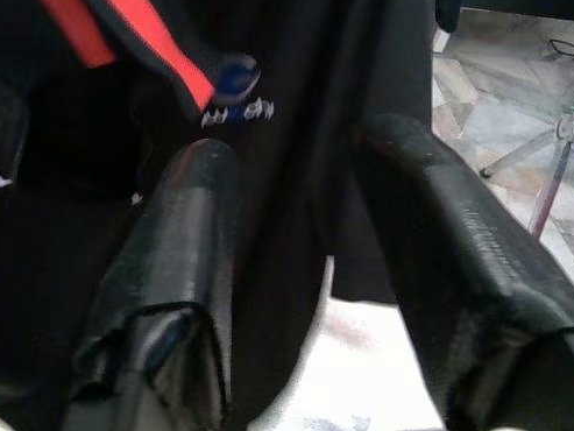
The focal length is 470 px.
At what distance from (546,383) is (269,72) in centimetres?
19.2

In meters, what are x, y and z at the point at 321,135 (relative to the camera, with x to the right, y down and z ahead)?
(0.018, -0.042, 0.249)

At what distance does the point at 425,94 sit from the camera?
23.8 centimetres

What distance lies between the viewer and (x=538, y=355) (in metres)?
0.07

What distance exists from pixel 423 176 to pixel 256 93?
0.18 m

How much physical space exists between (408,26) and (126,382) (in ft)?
0.66

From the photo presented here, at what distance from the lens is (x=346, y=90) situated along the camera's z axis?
0.769ft

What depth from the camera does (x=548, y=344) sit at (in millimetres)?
69

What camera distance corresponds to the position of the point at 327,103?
0.785ft

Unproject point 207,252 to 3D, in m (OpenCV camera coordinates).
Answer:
(-0.011, 0.005, 0.065)

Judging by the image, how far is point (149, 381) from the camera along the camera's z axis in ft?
0.21

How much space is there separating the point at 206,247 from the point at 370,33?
0.602 feet

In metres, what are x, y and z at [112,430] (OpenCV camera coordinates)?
(-0.022, 0.027, 0.059)

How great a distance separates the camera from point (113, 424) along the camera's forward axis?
0.196 feet

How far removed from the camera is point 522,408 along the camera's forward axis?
7.4cm

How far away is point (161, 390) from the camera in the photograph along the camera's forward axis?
0.224ft

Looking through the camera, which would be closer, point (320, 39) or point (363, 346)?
point (320, 39)

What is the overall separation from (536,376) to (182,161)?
64 millimetres
